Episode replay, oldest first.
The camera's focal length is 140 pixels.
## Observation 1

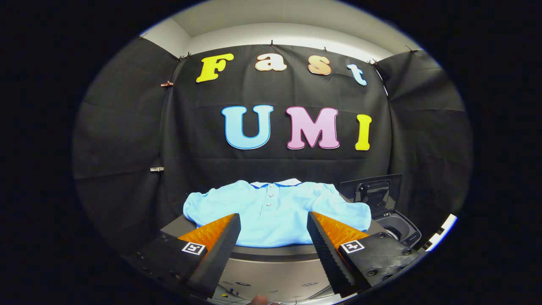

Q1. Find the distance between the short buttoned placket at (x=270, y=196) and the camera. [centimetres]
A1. 32.0 cm

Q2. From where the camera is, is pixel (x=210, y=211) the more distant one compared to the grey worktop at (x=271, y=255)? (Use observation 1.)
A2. Yes

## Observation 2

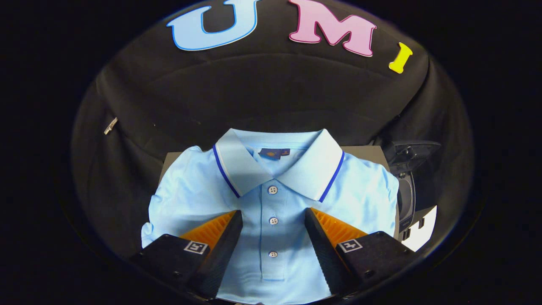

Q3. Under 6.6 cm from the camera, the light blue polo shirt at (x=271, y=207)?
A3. No

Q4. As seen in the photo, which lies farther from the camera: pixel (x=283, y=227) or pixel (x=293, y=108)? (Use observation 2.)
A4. Pixel (x=293, y=108)

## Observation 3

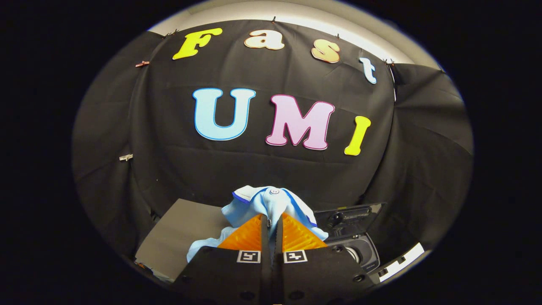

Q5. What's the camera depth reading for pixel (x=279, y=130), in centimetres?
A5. 71.4 cm

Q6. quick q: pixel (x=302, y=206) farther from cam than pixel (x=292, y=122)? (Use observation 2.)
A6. No

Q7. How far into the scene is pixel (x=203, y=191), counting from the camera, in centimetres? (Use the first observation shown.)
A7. 85.3 cm

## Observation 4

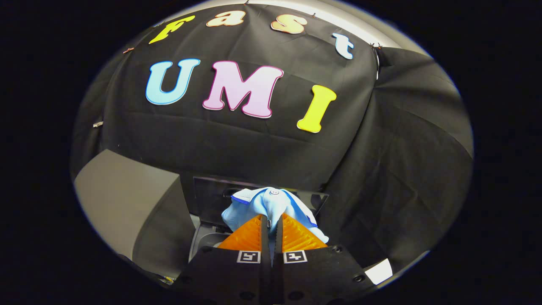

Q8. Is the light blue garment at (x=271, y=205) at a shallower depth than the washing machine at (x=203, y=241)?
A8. Yes

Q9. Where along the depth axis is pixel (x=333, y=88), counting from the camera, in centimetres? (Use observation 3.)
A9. 67.1 cm

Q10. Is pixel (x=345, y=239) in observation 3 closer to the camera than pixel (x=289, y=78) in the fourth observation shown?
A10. Yes

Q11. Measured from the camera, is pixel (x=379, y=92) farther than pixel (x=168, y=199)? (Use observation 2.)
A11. Yes

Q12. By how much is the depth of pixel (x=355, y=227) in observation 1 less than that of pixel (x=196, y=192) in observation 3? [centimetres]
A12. 60.1 cm

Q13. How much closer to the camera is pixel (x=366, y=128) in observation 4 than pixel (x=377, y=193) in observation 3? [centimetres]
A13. 10.8 cm

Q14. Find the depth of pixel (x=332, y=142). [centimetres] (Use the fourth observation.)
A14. 78.5 cm

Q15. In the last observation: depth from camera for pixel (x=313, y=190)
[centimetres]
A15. 92.9 cm

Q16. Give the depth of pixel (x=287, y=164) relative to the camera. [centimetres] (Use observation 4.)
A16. 80.3 cm

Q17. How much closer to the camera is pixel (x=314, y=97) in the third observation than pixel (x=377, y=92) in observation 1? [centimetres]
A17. 17.7 cm

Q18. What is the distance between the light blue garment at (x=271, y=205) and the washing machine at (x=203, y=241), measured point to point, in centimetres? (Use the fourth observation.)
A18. 38.6 cm

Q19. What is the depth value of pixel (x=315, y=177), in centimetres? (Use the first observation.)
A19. 86.8 cm

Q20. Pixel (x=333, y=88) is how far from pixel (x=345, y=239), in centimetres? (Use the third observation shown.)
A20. 90.3 cm

